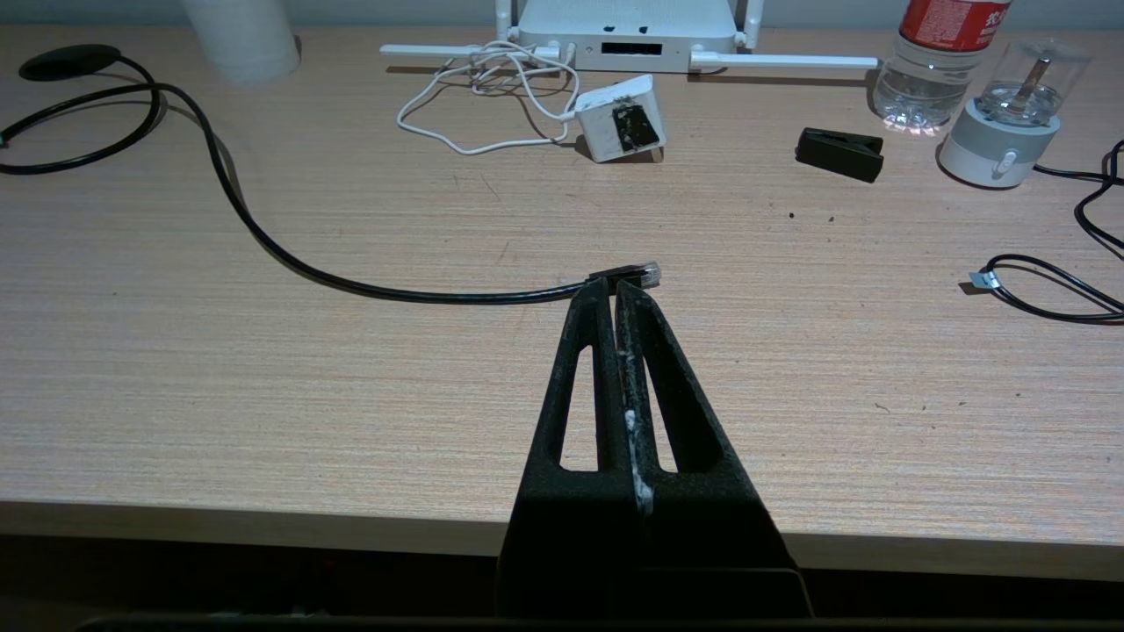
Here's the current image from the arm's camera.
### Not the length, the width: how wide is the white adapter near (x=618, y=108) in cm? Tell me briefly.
About 5.9 cm across.

